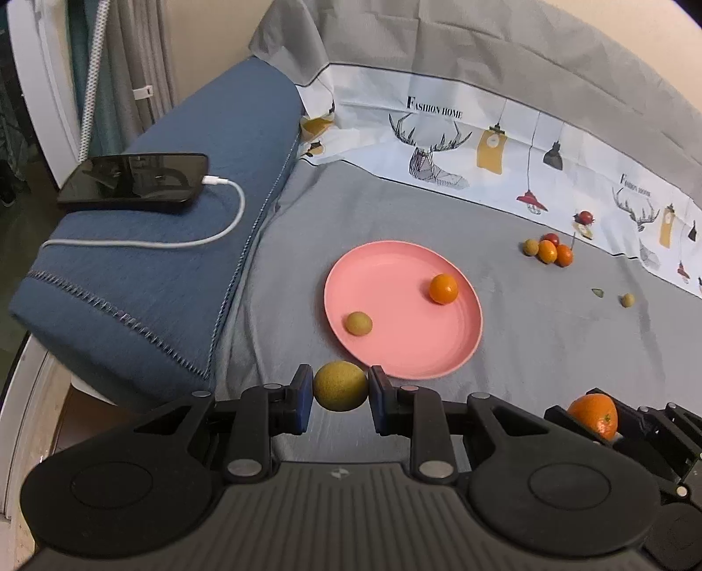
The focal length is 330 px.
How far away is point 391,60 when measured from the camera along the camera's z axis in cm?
53.6

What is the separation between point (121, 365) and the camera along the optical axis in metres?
0.192

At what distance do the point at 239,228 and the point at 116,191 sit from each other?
148mm

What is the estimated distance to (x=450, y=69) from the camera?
53.0cm

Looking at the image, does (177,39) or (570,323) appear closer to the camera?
(570,323)

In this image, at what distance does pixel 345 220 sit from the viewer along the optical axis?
0.485 metres

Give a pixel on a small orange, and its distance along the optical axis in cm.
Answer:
(443, 289), 39.8 cm

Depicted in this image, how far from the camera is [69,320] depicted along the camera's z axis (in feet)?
0.583

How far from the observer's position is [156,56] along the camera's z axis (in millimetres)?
624

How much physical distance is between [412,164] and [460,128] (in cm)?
15.1

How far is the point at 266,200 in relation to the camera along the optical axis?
1.462ft

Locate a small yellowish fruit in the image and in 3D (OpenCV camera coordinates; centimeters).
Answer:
(359,324), at (1.9, 3.4, 36.5)

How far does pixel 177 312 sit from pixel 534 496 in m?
0.265

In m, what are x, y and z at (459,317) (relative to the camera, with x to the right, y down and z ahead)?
(0.150, 0.030, 0.400)

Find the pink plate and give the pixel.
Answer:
(397, 354)

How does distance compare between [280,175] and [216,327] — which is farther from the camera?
[280,175]

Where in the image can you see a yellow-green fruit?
[340,385]

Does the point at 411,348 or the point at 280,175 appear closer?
the point at 411,348

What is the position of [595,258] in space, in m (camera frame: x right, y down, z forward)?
(0.519, -0.072, 0.521)

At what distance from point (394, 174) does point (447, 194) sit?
0.107 metres

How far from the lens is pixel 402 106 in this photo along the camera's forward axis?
611mm
